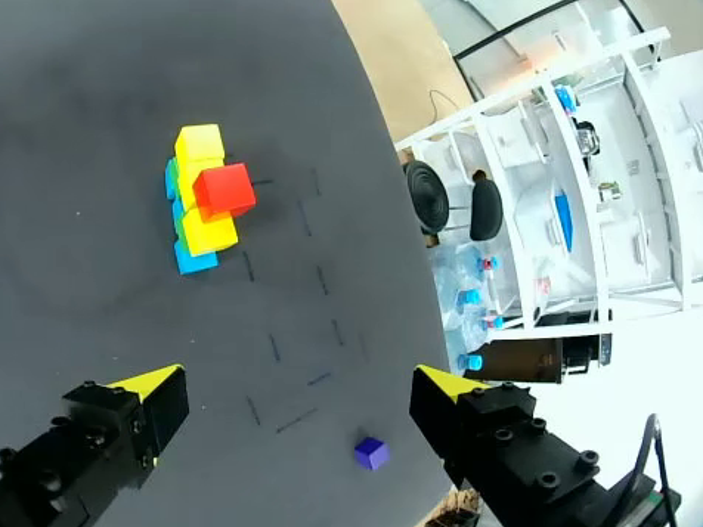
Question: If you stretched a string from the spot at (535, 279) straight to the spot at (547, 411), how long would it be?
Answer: 109cm

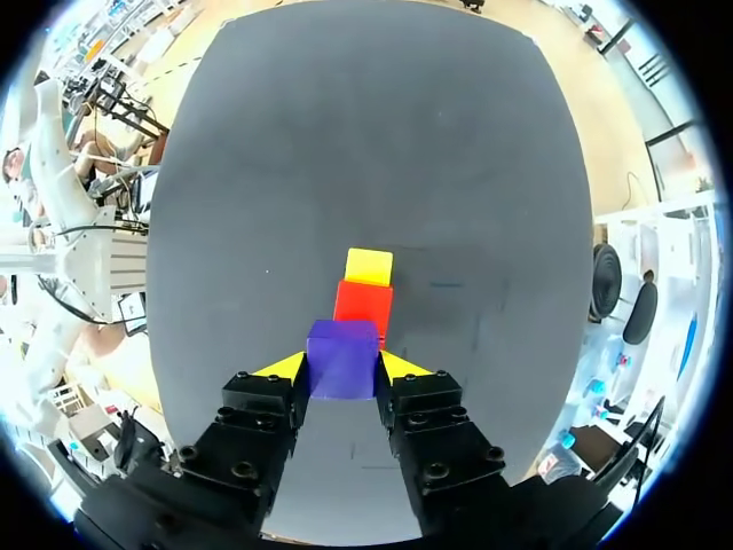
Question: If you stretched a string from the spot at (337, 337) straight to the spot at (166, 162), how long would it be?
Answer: 39cm

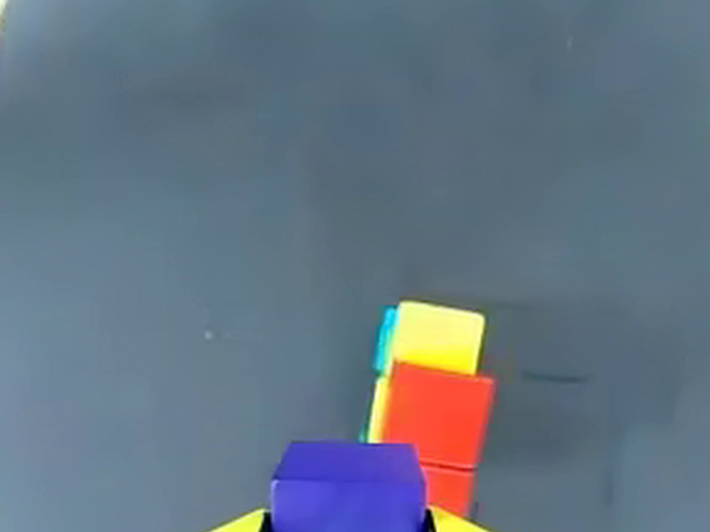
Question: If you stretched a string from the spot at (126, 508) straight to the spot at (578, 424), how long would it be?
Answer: 27cm

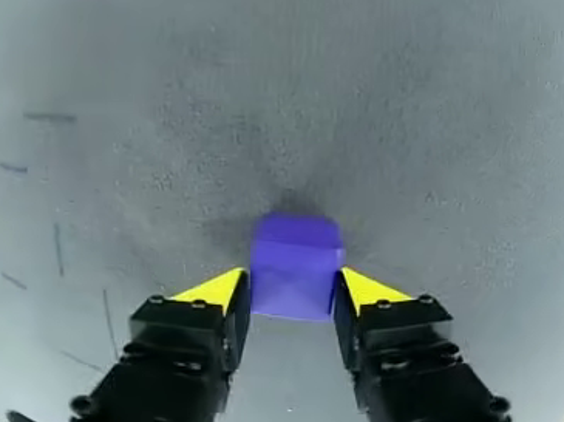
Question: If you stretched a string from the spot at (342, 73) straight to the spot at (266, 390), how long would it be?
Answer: 17cm

